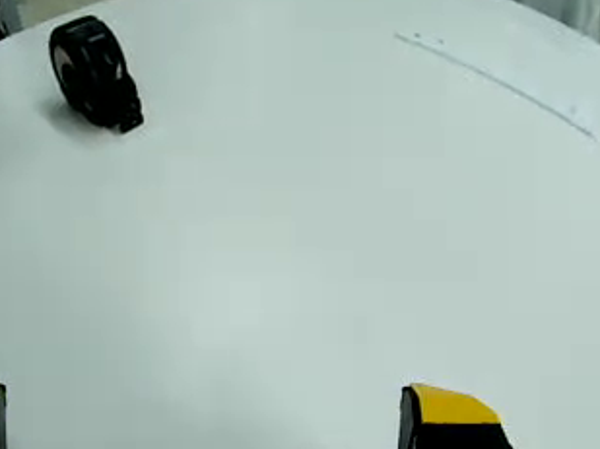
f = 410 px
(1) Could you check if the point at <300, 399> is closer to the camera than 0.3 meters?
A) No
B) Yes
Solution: B
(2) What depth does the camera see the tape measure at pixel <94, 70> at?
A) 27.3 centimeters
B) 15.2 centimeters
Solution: A
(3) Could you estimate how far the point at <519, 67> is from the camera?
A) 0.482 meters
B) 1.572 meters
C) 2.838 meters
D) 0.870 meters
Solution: A
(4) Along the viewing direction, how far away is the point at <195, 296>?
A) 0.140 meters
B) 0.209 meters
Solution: B
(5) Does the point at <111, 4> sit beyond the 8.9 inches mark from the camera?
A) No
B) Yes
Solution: B
